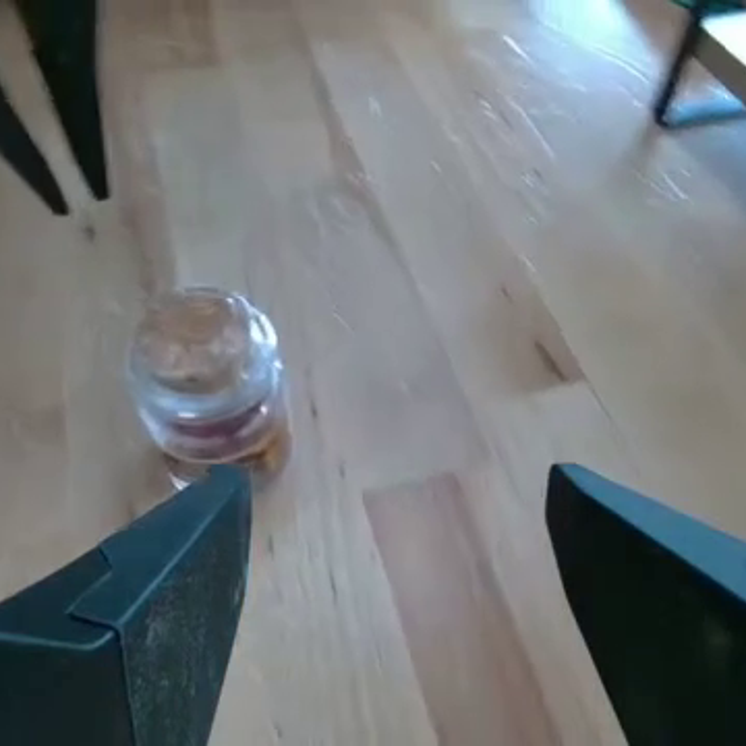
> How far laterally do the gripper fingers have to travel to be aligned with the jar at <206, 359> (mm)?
I'd say 43 mm left.
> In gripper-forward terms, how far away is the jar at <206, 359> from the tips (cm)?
About 6.0 cm along the axis.
